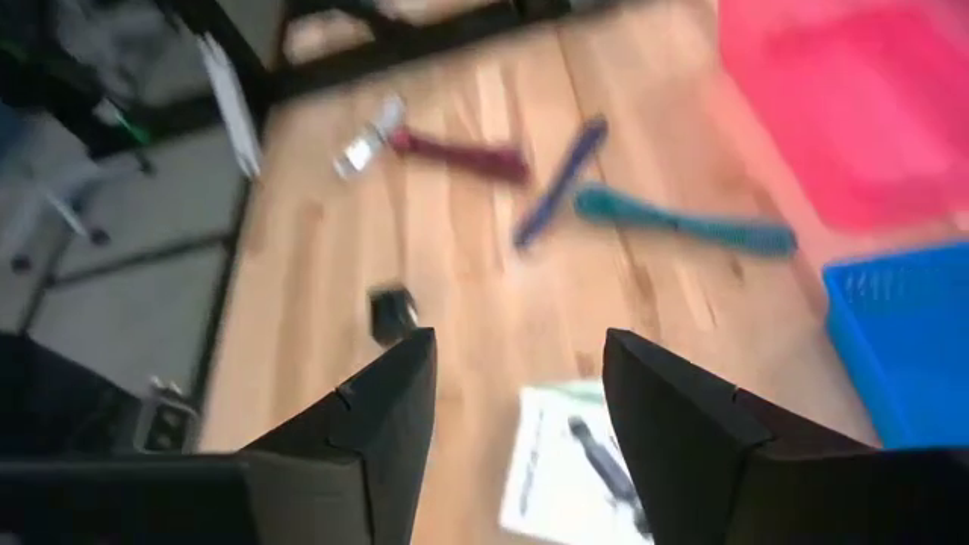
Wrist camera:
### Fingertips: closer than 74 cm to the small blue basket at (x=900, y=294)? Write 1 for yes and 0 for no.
1

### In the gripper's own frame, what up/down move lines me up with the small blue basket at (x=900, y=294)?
down 6.5 cm

